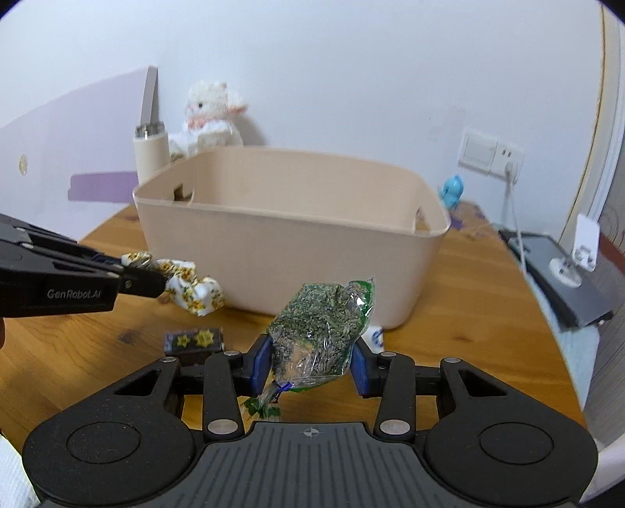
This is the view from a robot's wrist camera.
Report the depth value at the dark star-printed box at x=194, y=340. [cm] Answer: 22.3
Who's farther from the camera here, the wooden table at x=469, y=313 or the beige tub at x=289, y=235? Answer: wooden table
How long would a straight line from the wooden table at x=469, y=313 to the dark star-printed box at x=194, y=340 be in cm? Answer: 29.8
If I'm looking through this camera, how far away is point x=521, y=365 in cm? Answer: 24.5
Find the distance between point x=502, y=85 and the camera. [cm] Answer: 45.0
